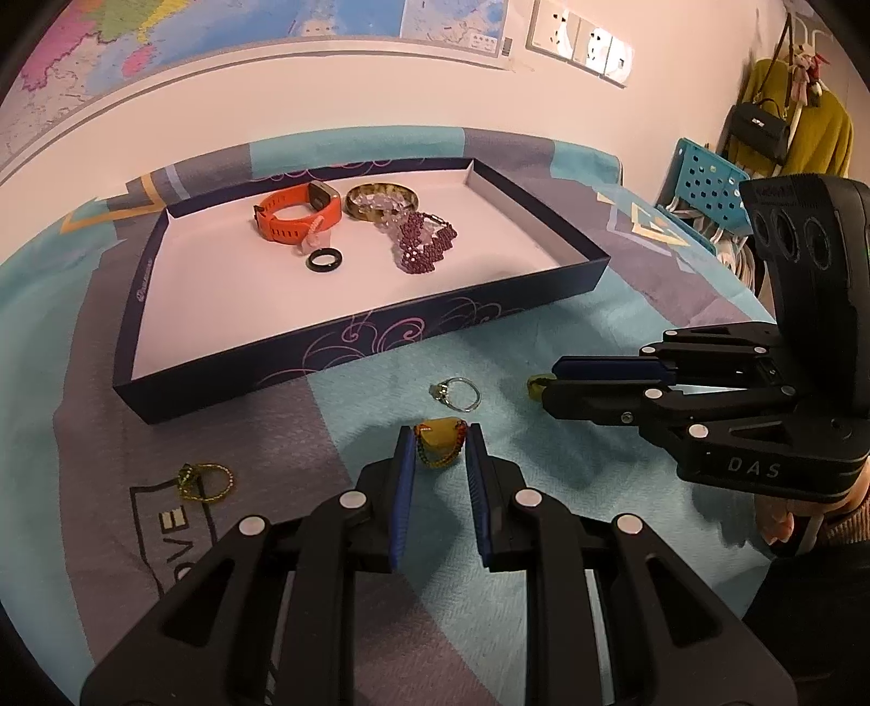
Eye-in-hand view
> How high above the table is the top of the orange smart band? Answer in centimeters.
2.3
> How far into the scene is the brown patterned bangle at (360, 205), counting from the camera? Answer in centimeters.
23.4
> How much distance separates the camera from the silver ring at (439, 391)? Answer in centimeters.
15.4
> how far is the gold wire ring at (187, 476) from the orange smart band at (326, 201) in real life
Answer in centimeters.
20.3
